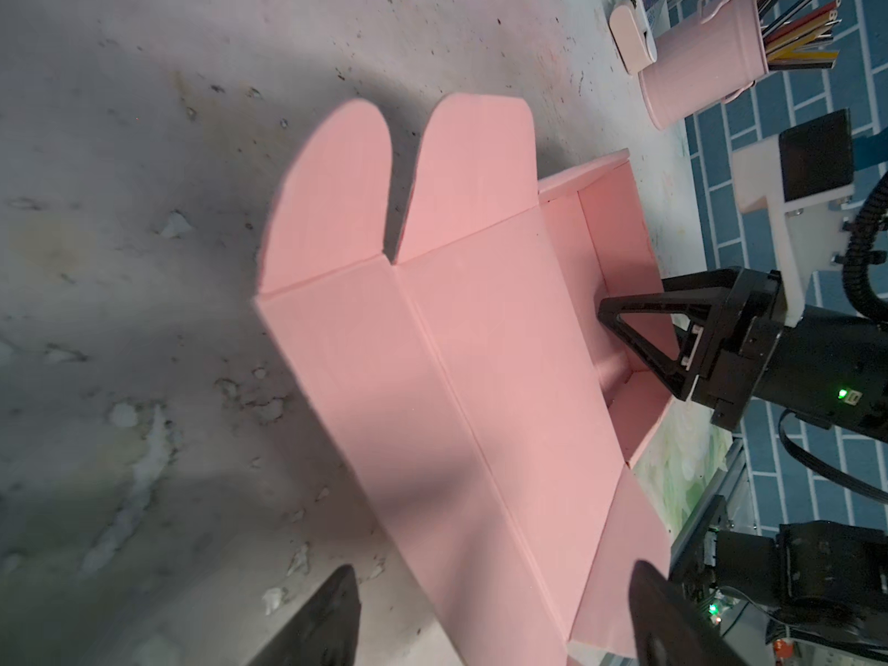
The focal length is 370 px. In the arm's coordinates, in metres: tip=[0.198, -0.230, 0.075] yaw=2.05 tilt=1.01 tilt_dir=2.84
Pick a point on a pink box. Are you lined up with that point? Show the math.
Pink box: pixel (488, 410)
Going straight down, the gripper lands at: (460, 572)
Error right in the image ~ 0.018 m
Error up in the image ~ 0.040 m
Image right, in the arm's axes = (cos(yaw), sin(yaw)) = (cos(2.05), sin(2.05)) = (-0.461, 0.887)
Image up, in the arm's axes = (-sin(yaw), cos(yaw)) = (-0.887, -0.461)
Move = error right * image right + error up * image up = 0.018 * (-0.461, 0.887) + 0.040 * (-0.887, -0.461) = (-0.044, -0.002) m
Goal = tip + move = (0.198, -0.230) + (-0.044, -0.002) = (0.154, -0.232) m
Distance to move = sqrt((-0.044)**2 + (-0.002)**2) = 0.044 m
Lined up (within 0.02 m)? 0.044 >= 0.02, so no
